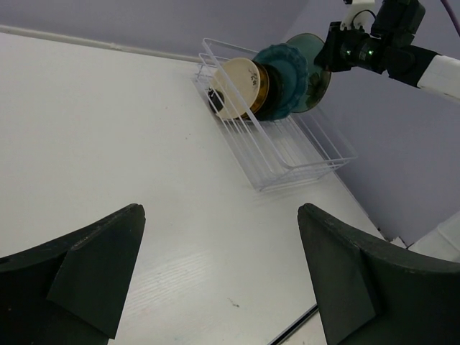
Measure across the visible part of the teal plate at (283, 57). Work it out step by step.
Physical span ≈ 17.8 cm
Edge pixels: (276, 45), (291, 112)
Span in the image = √((291 - 276)² + (112 - 45)²) = 69 px
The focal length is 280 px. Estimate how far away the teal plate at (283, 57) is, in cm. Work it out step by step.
Depth = focal length × physical span / span in the image = 280 × 17.8 / 69 = 72.2 cm
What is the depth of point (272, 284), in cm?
48.9
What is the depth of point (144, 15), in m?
0.672
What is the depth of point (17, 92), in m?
0.461
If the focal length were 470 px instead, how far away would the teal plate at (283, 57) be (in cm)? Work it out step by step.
Depth = focal length × physical span / span in the image = 470 × 17.8 / 69 = 121.2 cm
